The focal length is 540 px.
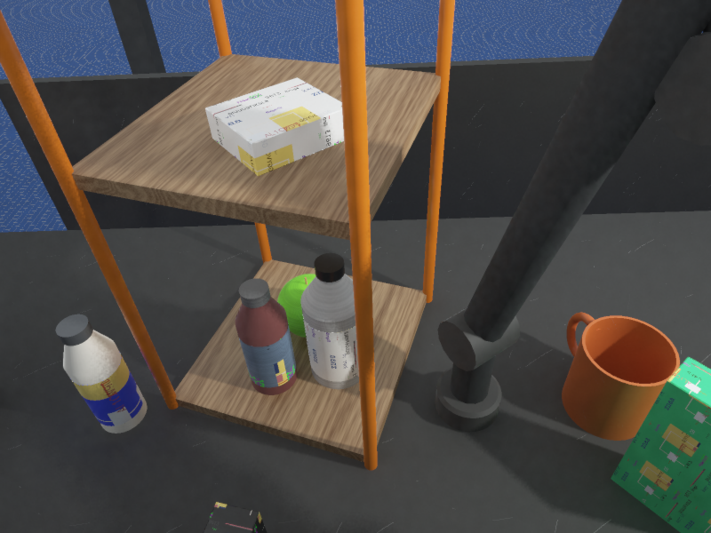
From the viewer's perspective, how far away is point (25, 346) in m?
0.708

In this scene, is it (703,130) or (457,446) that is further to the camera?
(457,446)

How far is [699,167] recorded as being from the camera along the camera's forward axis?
41.30 inches

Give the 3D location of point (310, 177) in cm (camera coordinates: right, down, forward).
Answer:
(-3.3, -6.6, 39.8)

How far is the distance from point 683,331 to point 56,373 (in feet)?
2.603

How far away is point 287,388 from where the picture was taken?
0.619 meters

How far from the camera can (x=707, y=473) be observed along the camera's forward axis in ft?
1.457

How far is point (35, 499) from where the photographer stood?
0.551m

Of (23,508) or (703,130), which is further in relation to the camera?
(23,508)

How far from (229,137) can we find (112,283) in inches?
7.34

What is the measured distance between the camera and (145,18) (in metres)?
2.084

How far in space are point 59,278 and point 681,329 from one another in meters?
0.871

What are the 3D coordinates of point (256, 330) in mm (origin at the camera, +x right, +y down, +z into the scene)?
(-101, 65, 547)

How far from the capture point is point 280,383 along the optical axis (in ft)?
1.988

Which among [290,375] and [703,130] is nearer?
[703,130]

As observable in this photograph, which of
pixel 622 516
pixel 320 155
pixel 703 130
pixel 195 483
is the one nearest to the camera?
pixel 703 130

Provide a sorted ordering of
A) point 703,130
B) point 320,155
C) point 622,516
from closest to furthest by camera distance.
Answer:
point 703,130, point 320,155, point 622,516

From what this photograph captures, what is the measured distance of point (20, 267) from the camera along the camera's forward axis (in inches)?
32.60

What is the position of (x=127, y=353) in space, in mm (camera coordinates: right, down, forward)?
(-294, 112, 692)

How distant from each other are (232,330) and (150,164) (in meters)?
0.317

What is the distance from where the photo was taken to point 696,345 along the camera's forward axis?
26.08 inches

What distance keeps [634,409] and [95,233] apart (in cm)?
53.2

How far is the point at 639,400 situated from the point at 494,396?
0.456ft
